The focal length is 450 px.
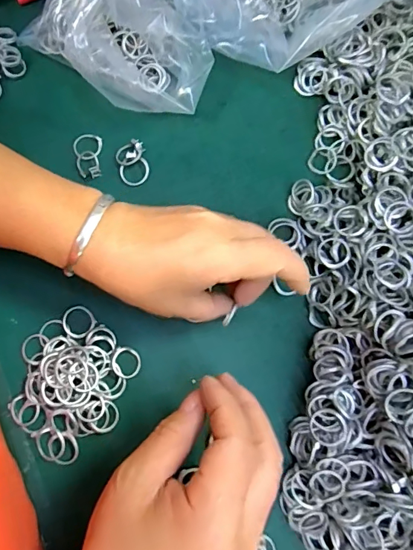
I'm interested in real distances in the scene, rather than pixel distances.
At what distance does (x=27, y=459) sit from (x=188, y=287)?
0.543 ft

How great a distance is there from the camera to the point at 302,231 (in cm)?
34.9

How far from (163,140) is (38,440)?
0.782 feet

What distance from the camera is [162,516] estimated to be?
0.204m

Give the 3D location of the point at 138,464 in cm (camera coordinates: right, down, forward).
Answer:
(-3.4, 9.1, 22.3)

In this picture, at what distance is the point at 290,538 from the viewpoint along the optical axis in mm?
318

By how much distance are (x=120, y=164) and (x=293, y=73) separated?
0.162m

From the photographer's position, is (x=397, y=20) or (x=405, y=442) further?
(x=397, y=20)

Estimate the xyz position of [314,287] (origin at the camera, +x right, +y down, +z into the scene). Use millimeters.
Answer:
(75, 8, 347)

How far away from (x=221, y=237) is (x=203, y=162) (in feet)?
0.408

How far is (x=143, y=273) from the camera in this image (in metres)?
0.252

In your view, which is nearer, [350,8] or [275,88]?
[350,8]

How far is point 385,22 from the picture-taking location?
1.237 ft

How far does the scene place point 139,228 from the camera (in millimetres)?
258

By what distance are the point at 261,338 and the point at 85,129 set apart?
20.9 cm

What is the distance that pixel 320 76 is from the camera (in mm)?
371

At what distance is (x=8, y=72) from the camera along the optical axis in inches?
13.41

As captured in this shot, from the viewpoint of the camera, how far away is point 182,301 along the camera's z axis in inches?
10.61

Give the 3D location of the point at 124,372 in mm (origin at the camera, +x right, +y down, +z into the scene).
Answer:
(-59, 67, 315)

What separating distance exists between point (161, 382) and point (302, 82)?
26.1 centimetres

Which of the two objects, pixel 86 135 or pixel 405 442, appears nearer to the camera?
pixel 405 442

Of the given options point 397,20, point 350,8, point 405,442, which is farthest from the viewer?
point 397,20

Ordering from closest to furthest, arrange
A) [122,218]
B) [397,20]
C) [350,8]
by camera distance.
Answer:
[122,218], [350,8], [397,20]
